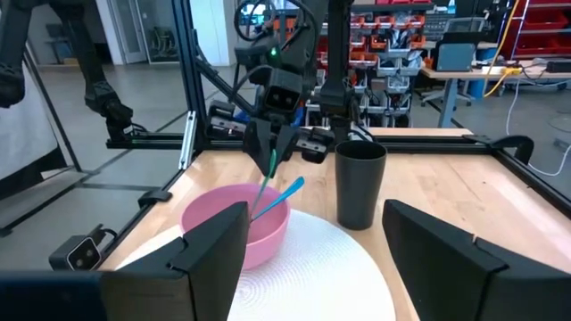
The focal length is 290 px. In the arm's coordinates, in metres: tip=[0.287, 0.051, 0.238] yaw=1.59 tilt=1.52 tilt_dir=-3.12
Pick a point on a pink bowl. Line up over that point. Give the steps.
Pink bowl: at (205, 204)
Where the gripper would land: below the picture
Gap right in the picture ≈ -0.140 m
Gap up in the picture ≈ 0.277 m
Picture right, in the arm's axes = (cos(yaw), sin(yaw)) = (cos(1.59), sin(1.59)) = (-0.019, 1.000)
Picture up, in the arm's axes = (-sin(yaw), cos(yaw)) = (-1.000, -0.019)
Move = gap right * picture right + gap up * picture up = -0.140 * (-0.019, 1.000) + 0.277 * (-1.000, -0.019) = (-0.274, -0.145) m
Goal = tip + move = (0.287, 0.051) + (-0.274, -0.145) = (0.013, -0.094) m
Length of the move = sqrt((-0.274)^2 + (-0.145)^2) = 0.310 m
Lined up before the move (within 0.02 m)? 0.310 >= 0.02, so no
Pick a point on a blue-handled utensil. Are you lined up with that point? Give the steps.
Blue-handled utensil: at (288, 194)
Where the gripper would land: below the picture
Gap right in the picture ≈ -0.015 m
Gap up in the picture ≈ 0.261 m
Picture right, in the arm's axes = (cos(yaw), sin(yaw)) = (cos(1.59), sin(1.59)) = (-0.019, 1.000)
Picture up, in the arm's axes = (-sin(yaw), cos(yaw)) = (-1.000, -0.019)
Move = gap right * picture right + gap up * picture up = -0.015 * (-0.019, 1.000) + 0.261 * (-1.000, -0.019) = (-0.261, -0.020) m
Goal = tip + move = (0.287, 0.051) + (-0.261, -0.020) = (0.026, 0.031) m
Length of the move = sqrt((-0.261)^2 + (-0.020)^2) = 0.262 m
Lined up (within 0.02 m)? 0.262 >= 0.02, so no
